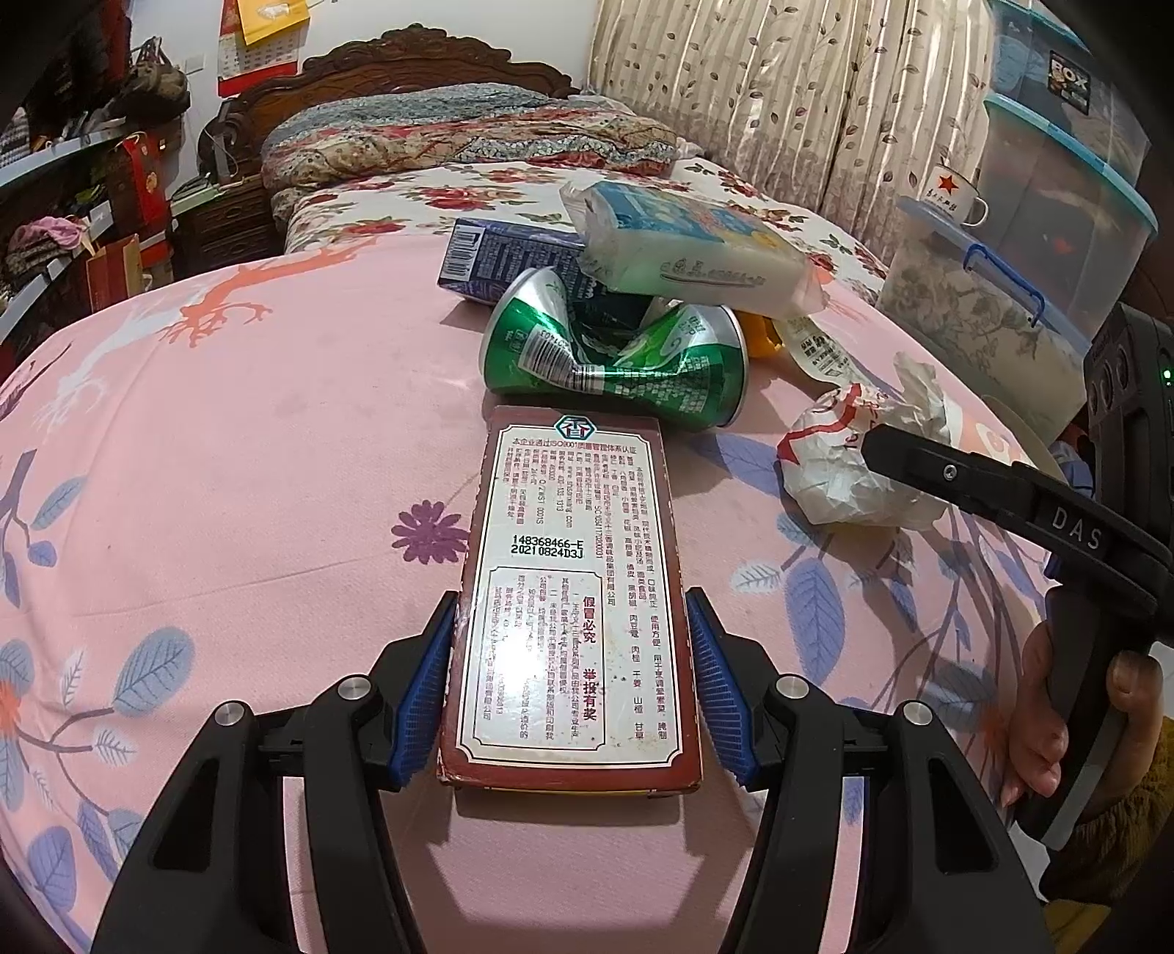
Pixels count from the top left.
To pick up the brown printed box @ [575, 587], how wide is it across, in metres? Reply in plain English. The true width of the brown printed box @ [575, 587] is 0.06 metres.
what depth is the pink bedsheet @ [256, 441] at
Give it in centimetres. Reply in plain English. From the viewpoint of this photo, the pink bedsheet @ [256, 441] is 16 centimetres away.
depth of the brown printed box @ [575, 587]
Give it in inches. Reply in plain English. The brown printed box @ [575, 587] has a depth from the camera of 5 inches.
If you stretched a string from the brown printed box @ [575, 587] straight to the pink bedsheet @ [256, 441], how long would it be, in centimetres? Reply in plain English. Measured point to point, the brown printed box @ [575, 587] and the pink bedsheet @ [256, 441] are 16 centimetres apart.
